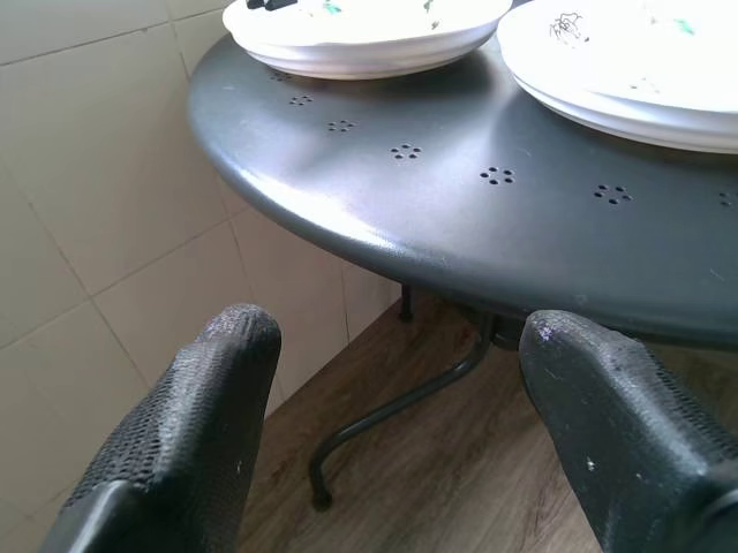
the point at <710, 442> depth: 5.8 centimetres
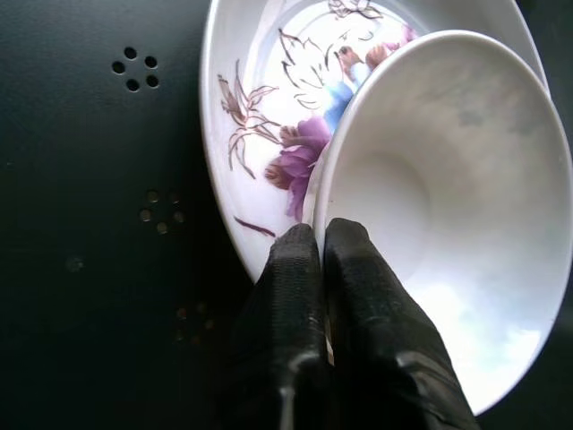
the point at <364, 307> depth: 6.2 centimetres
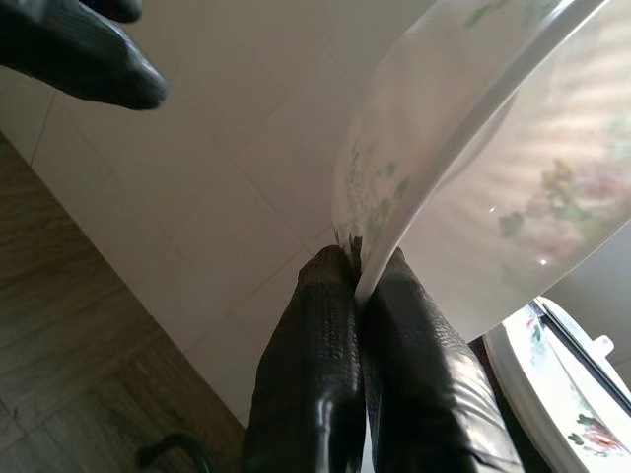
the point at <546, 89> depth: 14.1 centimetres
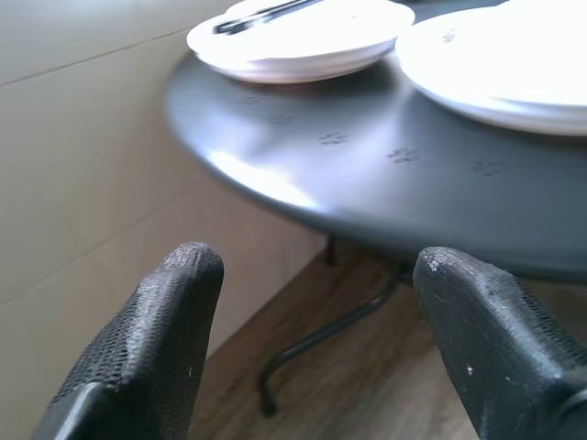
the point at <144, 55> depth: 49.1 centimetres
